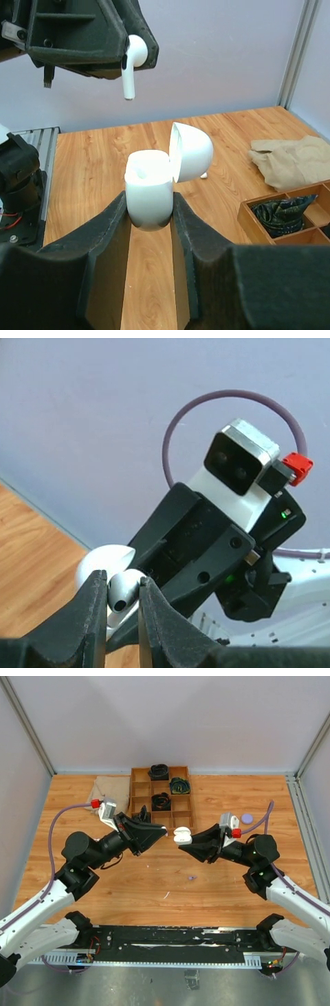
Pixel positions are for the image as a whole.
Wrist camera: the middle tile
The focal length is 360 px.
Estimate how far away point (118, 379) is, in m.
0.75
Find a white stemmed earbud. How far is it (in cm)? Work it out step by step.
Pixel: (124, 588)
Edge pixels: (115, 613), (129, 569)
Apparent span = √((129 − 115)² + (613 − 569)²) = 46 px
Actual span ≈ 1.8 cm
Distance from the camera = focal length × actual span / apparent span = 360 × 1.8 / 46 = 14.1 cm
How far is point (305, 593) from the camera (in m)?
0.39
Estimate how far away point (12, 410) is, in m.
0.85
